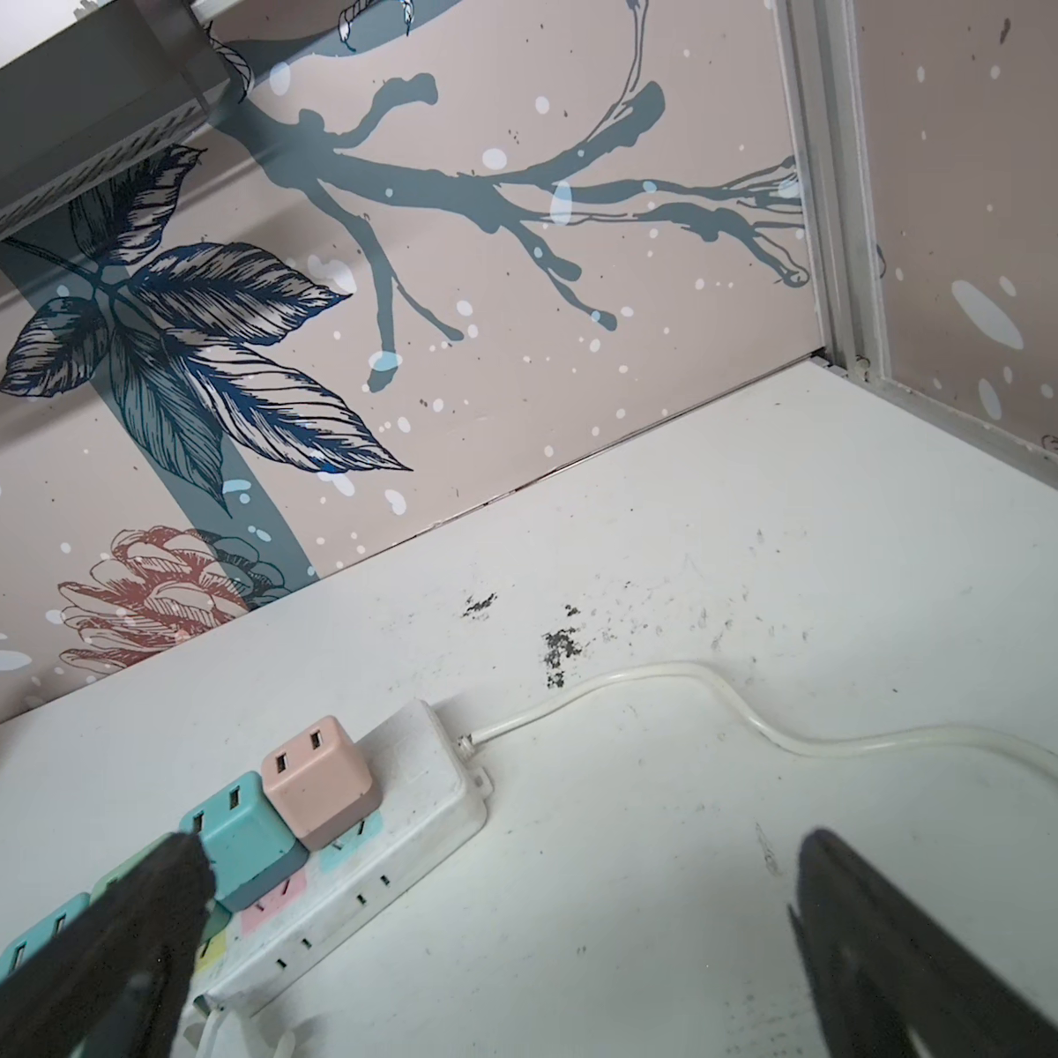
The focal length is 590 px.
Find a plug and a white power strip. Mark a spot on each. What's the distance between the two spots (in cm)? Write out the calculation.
Plug: at (318, 784), depth ≈ 27.8 cm
White power strip: at (283, 935), depth ≈ 26.7 cm
Gap in the image plane ≈ 6.0 cm
Depth gap = 27.8 - 26.7 = 1.1 cm
Distance = sqrt(gap in the image plane^2 + depth gap^2) = sqrt(6.0^2 + 1.1^2) = 6.1 cm
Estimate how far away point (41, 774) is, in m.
0.523
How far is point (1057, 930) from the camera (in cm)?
18.8
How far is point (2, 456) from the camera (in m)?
0.566
